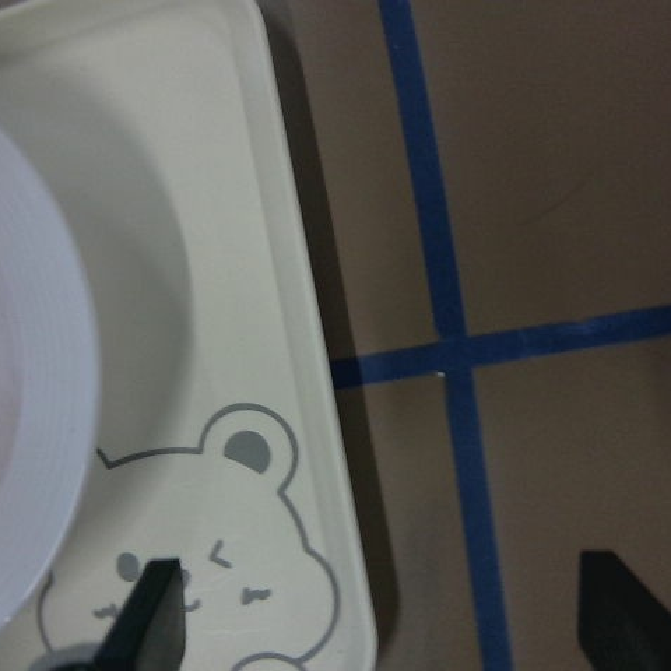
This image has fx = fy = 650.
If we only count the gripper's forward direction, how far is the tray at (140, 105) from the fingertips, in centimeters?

8.5 centimeters

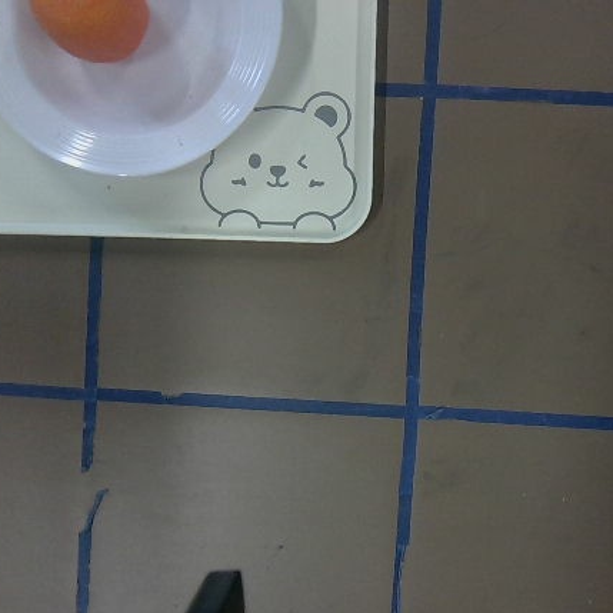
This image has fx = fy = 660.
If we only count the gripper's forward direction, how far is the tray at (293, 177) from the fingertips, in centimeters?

35.2 centimeters

